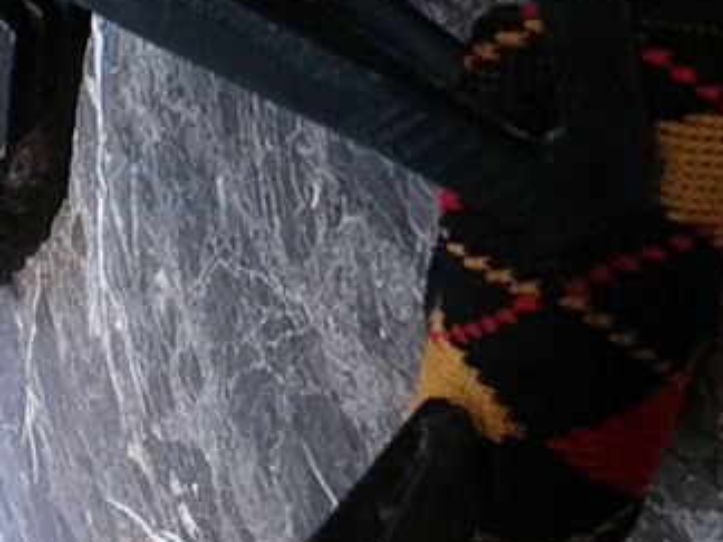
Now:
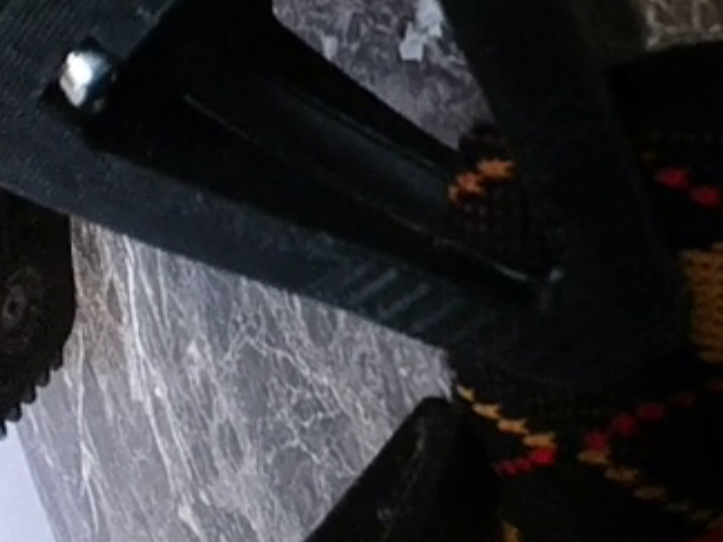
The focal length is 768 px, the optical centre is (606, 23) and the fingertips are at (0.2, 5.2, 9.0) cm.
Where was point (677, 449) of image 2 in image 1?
[646, 300]
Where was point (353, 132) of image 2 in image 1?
[380, 11]
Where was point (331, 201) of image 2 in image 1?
[375, 51]
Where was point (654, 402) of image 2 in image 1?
[628, 255]
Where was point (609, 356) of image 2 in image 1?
[596, 211]
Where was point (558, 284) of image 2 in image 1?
[554, 143]
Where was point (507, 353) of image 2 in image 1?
[509, 197]
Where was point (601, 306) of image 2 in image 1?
[589, 163]
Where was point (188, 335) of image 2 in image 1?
[157, 263]
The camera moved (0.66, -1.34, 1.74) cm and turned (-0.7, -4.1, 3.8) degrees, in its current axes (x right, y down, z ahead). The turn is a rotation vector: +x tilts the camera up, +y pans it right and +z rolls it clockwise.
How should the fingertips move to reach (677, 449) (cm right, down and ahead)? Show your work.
In image 1: (646, 300)
Lens distortion: too large to triangulate
Depth by eye ≈ 7.6 cm
Right of the camera ≈ 0.8 cm
Down from the camera ≈ 4.7 cm
From the fingertips = (right, down, depth) − fingertips = (0.8, 4.7, 7.6) − (0.2, 5.2, 9.0) = (0.6, -0.5, -1.4) cm
Is that point where the fingertips would close? yes
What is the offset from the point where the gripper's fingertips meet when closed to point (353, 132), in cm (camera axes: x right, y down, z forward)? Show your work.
In image 1: (380, 11)
Lens distortion: small
Without the rotation = (380, 11) rotated by (0.7, 4.1, -3.8) degrees = (438, 15)
Disparity in y = 15 − 132 = -117 px
Pixels from centre = 15 − 23 = -8 px
Depth = (focal length × move down − pixels from centre × move ahead) / disparity = (768 × (-1.34) − (-8) × 1.74) / (-117) = (-1029.12 − (-13.92)) / (-117) = -1015.2 / (-117) = 8.7 cm
Right of the camera = (x − centre x) × depth / focal length = (353 − 606) × 8.7 / 768 = -2.9 cm
Down from the camera = (y − centre y) × depth / focal length = (132 − 23) × 8.7 / 768 = 1.2 cm
From the fingertips = (right, down, depth) − fingertips = (-2.9, 1.2, 8.7) − (0.2, 5.2, 9.0) = (-3.1, -4.0, -0.3) cm
Is that point where the fingertips would close? no
